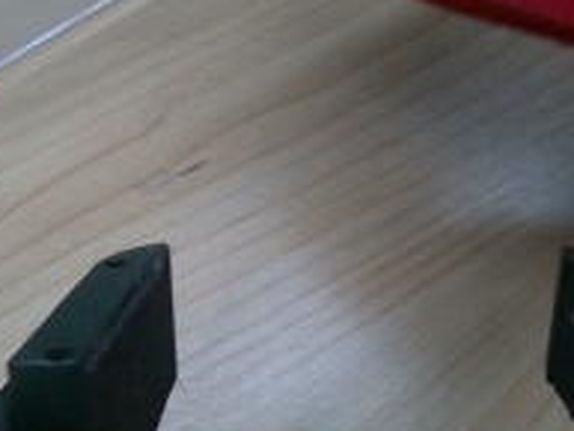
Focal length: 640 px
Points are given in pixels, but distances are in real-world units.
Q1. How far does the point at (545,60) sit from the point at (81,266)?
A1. 0.137 m

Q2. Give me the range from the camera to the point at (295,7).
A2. 0.205 m

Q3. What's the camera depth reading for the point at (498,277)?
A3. 0.141 m

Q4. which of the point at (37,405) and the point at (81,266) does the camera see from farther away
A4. The point at (81,266)

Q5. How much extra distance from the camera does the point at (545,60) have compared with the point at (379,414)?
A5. 0.057 m

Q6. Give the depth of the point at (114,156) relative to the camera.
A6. 0.173 m

